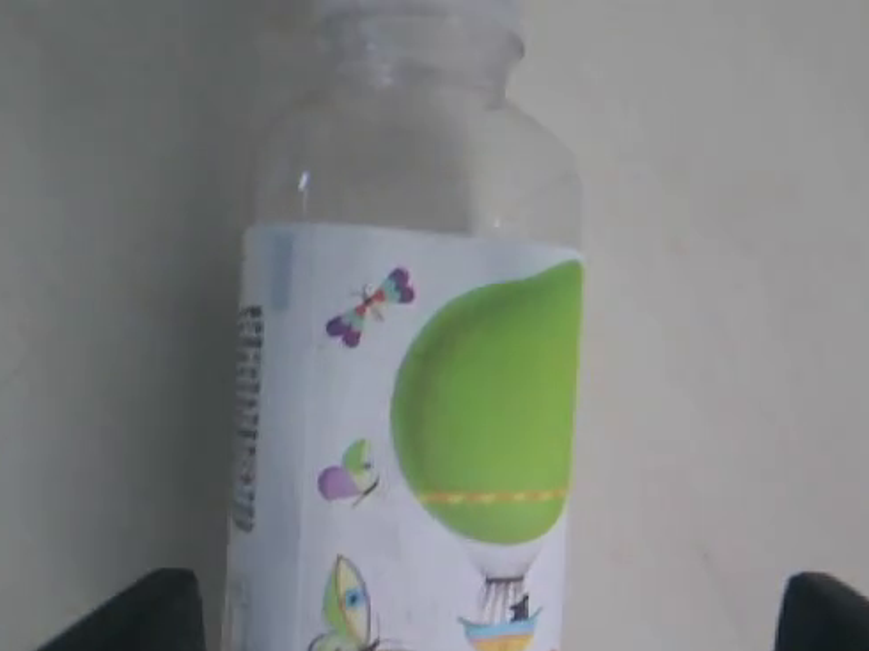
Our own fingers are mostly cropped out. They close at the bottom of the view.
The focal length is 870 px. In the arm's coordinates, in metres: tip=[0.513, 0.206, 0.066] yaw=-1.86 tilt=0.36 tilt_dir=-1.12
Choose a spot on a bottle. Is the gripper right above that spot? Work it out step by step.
Bottle: at (414, 563)
Spot straight below the gripper: (439, 565)
Offset right in the picture: about -0.003 m
Offset up in the picture: about 0.001 m
Picture right, in the arm's axes = (cos(yaw), sin(yaw)) = (cos(-1.86), sin(-1.86)) = (-0.285, -0.958)
Picture up, in the arm's axes = (-sin(yaw), cos(yaw)) = (0.958, -0.285)
Move = offset right * picture right + offset up * picture up = -0.003 * (-0.285, -0.958) + 0.001 * (0.958, -0.285) = (0.002, 0.003) m
Target = tip + move = (0.513, 0.206) + (0.002, 0.003) = (0.515, 0.209) m
Distance to move = sqrt(0.002^2 + 0.003^2) = 0.004 m
Lined up (within 0.02 m)? 0.004 < 0.02, so yes
